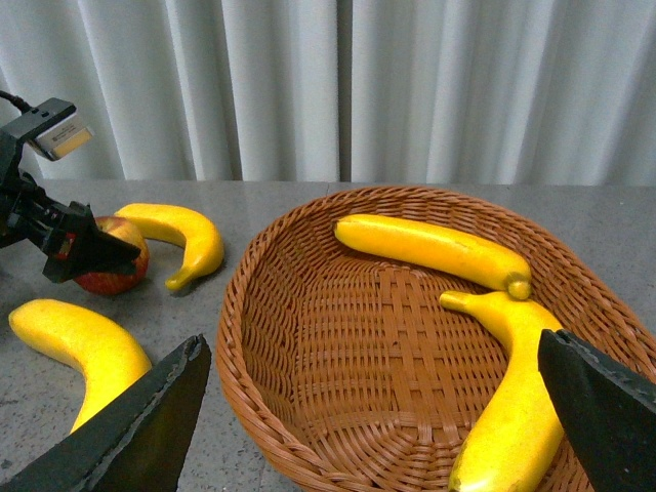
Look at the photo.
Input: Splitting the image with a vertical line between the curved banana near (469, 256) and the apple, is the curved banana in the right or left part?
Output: right
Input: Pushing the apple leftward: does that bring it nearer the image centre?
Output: no
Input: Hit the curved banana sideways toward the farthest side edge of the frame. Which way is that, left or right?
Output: left
